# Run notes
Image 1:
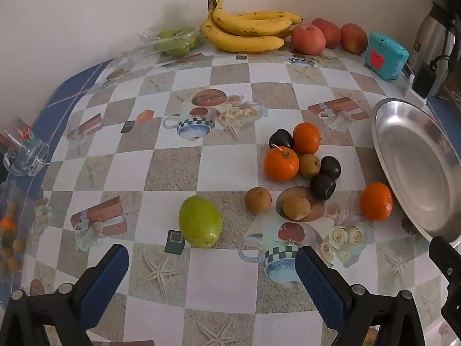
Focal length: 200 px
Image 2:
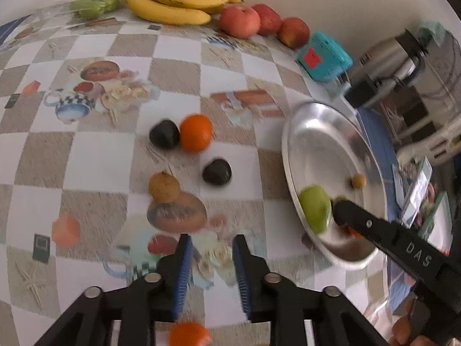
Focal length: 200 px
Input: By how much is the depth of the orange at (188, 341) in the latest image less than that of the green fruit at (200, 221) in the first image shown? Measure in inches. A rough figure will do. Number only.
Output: 2
